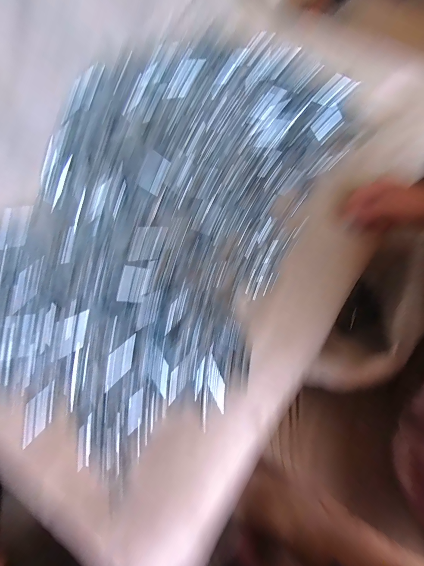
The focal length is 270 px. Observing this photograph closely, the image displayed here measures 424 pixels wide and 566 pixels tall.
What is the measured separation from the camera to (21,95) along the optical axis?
1.350ft

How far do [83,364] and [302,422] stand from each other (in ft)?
1.06

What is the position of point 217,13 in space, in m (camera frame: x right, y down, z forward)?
(0.012, -0.571, 0.576)

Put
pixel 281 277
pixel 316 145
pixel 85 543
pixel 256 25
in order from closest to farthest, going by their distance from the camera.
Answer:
pixel 85 543
pixel 281 277
pixel 316 145
pixel 256 25

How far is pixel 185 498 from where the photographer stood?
0.29m

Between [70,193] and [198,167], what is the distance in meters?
0.21

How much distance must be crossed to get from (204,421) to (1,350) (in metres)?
0.27

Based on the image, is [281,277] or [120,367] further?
[281,277]

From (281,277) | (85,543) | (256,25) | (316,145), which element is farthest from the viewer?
(256,25)

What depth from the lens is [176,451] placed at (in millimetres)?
307

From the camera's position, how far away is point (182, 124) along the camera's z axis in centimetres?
41.8

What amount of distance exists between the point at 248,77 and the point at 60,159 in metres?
0.36

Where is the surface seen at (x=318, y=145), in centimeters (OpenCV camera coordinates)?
(20.0, -25.9, 51.2)

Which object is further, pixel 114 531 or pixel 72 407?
pixel 72 407

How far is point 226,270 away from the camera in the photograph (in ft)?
1.33

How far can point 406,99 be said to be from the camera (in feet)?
1.74

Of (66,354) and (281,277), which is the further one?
(281,277)

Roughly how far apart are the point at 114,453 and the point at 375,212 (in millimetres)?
459

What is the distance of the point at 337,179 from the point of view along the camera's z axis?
464 mm

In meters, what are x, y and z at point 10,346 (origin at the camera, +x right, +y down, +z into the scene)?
(-0.252, 0.079, 0.339)

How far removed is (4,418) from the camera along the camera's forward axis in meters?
0.34

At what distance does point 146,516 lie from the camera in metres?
0.28

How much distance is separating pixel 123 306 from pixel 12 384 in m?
0.17
